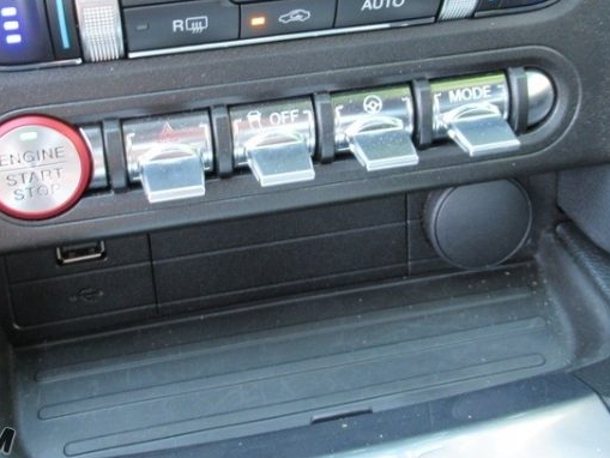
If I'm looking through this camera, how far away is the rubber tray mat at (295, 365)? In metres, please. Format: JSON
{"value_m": 0.44}
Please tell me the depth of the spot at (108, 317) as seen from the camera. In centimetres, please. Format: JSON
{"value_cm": 44}
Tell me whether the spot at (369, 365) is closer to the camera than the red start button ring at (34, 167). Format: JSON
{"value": false}
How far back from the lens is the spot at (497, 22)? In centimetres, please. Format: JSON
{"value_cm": 40}
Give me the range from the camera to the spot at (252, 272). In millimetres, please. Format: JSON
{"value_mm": 449}
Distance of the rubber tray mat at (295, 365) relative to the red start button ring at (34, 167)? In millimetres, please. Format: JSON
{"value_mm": 123}
